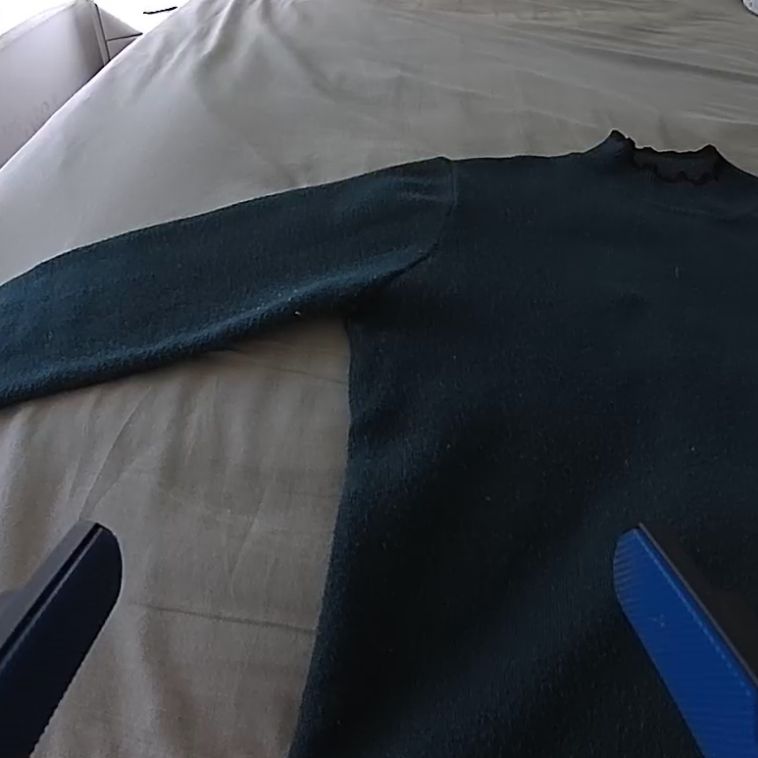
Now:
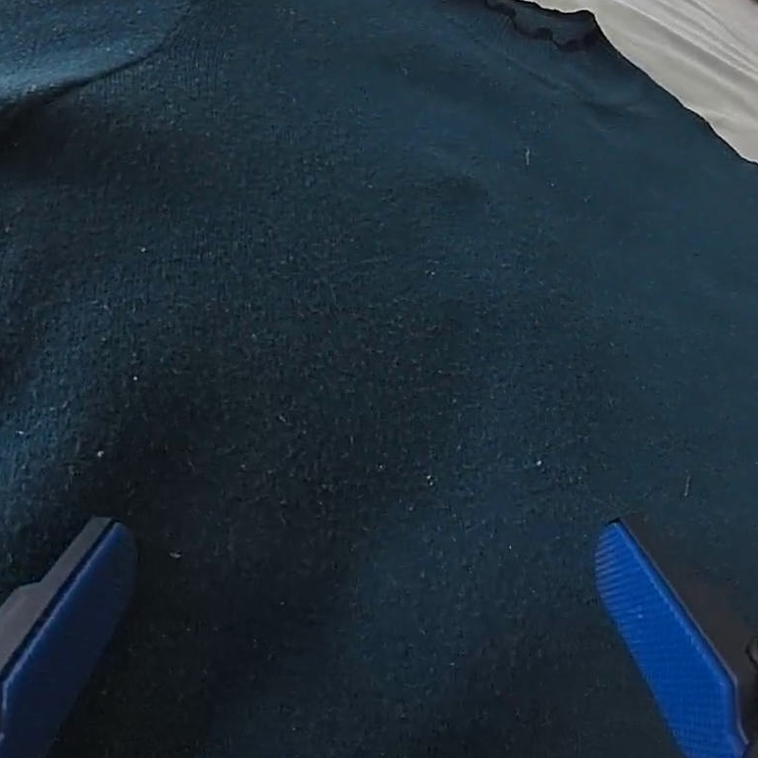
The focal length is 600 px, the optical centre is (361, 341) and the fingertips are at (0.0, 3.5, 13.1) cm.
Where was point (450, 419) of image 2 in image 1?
[636, 431]
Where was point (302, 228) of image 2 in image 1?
[539, 339]
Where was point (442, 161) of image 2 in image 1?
[618, 288]
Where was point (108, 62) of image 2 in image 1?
[409, 258]
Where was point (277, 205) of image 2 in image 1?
[522, 329]
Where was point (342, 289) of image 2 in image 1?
[565, 368]
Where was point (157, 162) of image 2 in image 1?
[452, 313]
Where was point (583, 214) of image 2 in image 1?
[721, 303]
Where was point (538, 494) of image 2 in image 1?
[694, 466]
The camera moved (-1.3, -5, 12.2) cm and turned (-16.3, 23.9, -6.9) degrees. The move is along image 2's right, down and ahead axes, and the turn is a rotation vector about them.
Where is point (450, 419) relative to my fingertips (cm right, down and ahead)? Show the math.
Same point in image 1: (636, 431)
Lens distortion: too large to triangulate
Estimated depth ~ 15.6 cm
Right of the camera = (x - centre x) * depth / focal length = (450 - 361) * 15.6 / 600 = 2.3 cm
Down from the camera = (y - centre y) * depth / focal length = (419 - 341) * 15.6 / 600 = 2.0 cm
Offset = (right, down, depth) - fingertips = (2.3, 2.0, 15.6) - (0.0, 3.5, 13.1) = (2.3, -1.5, 2.5) cm
If I closed now, would that point be between the fingertips? no
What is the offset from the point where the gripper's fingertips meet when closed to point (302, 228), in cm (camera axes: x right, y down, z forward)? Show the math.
Same point in image 1: (539, 339)
Lens distortion: small
Without the rotation = (539, 339) rotated by (16.3, -23.9, 6.9) degrees = (294, 171)
Shift in y = 171 - 228 = -57 px
Pixels from centre = 171 - 341 = -170 px
Depth = (focal length * move down - pixels from centre * move ahead) / shift = (600 * (-5) - (-170) * 12.2) / (-57) = (-3000 - (-2074)) / (-57) = -926 / (-57) = 16.2 cm
Right of the camera = (x - centre x) * depth / focal length = (302 - 361) * 16.2 / 600 = -1.6 cm
Down from the camera = (y - centre y) * depth / focal length = (228 - 341) * 16.2 / 600 = -3.1 cm
Offset = (right, down, depth) - fingertips = (-1.6, -3.1, 16.2) - (0.0, 3.5, 13.1) = (-1.6, -6.6, 3.1) cm
If I closed now, would that point be between the fingertips? no
